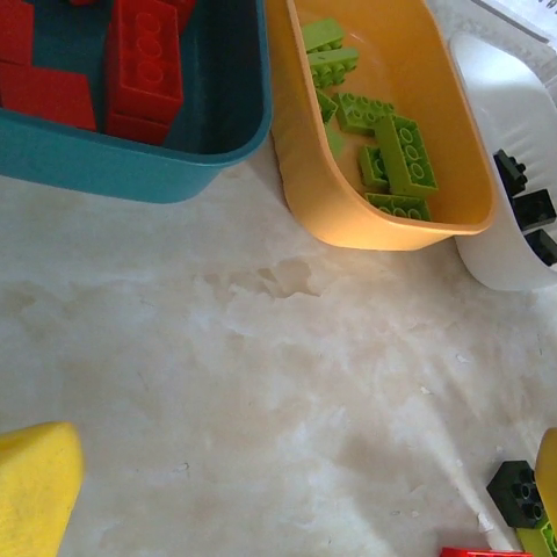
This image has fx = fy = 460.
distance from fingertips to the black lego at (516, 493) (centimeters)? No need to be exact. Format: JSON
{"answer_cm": 29}

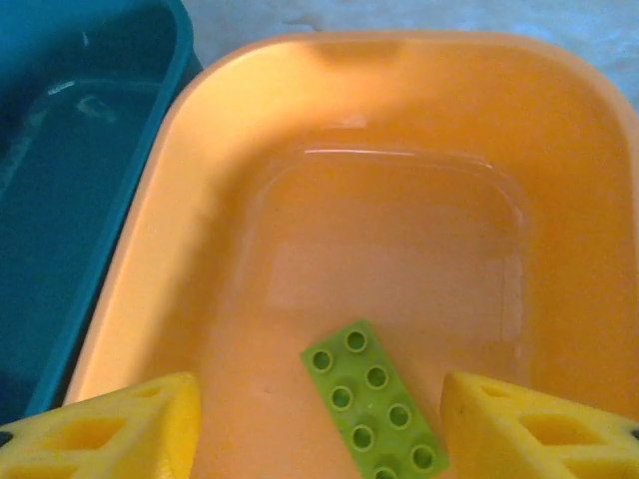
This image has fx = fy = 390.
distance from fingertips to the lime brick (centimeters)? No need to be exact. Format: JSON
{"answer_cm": 7}

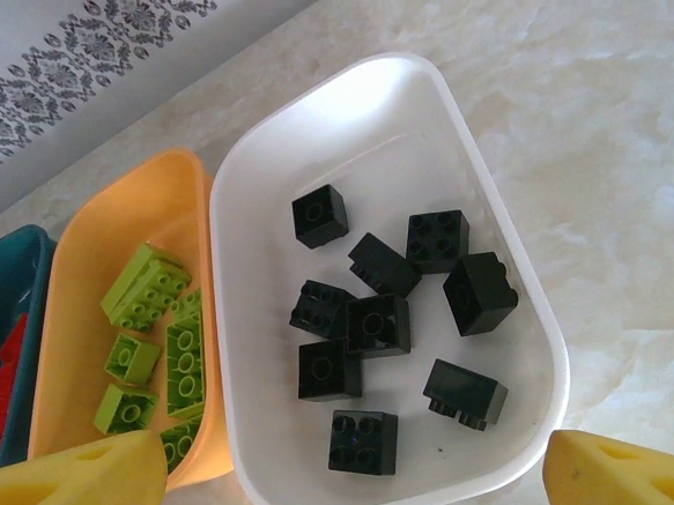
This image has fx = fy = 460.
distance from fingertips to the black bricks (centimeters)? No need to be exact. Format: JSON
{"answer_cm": 16}

